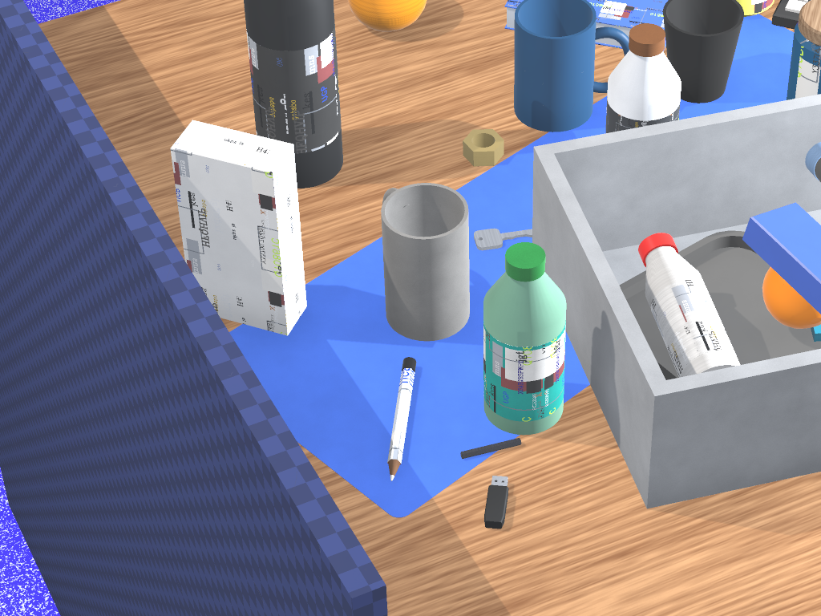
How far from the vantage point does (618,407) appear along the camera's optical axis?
1.650 meters

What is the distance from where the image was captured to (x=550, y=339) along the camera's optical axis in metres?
1.624

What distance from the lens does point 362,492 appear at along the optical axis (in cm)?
164.5

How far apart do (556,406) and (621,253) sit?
8.27 inches

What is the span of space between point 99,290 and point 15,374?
1.947 feet

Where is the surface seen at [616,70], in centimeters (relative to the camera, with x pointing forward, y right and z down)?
(181.7, 17.4, -20.1)

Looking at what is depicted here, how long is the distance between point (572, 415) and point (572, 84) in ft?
1.213

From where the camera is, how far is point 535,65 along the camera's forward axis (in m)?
1.922

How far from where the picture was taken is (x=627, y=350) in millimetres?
1593

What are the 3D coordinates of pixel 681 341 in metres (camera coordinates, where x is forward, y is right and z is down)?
(1.669, 0.210, 0.026)

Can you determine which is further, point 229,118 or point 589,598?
point 229,118

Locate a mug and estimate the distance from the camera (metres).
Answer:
(557, 62), 1.913 metres

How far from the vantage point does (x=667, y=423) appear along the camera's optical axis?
156.6 cm

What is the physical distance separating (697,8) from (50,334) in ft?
2.188

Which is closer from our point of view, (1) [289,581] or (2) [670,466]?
(1) [289,581]

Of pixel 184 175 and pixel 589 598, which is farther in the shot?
pixel 184 175

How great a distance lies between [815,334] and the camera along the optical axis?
1.739 m

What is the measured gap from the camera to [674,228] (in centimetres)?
184.1
